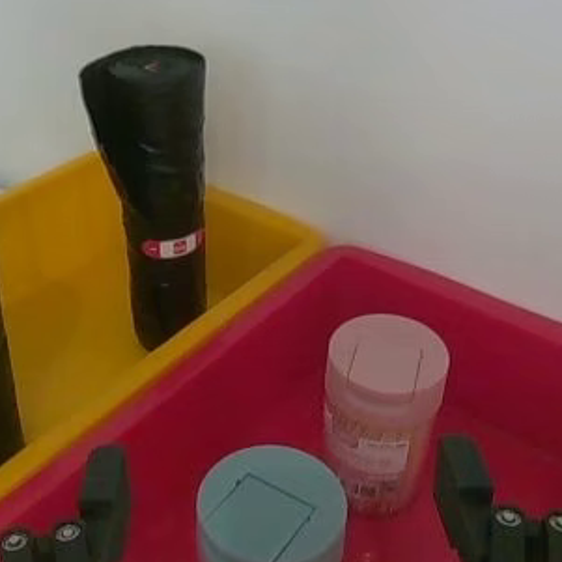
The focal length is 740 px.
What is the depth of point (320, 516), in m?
0.228
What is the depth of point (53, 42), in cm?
45.6
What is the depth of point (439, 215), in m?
0.343
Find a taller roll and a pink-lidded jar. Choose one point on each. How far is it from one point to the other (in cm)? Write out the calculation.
Taller roll: pixel (144, 92), depth ≈ 30.9 cm
Pink-lidded jar: pixel (389, 363), depth ≈ 28.8 cm
Difference in the image plane ≈ 14.9 cm
Depth difference = 30.9 − 28.8 = 2.1 cm
Straight-line distance = √(difference in the image plane² + depth difference²) = √(14.9² + 2.1²) = 15.0 cm
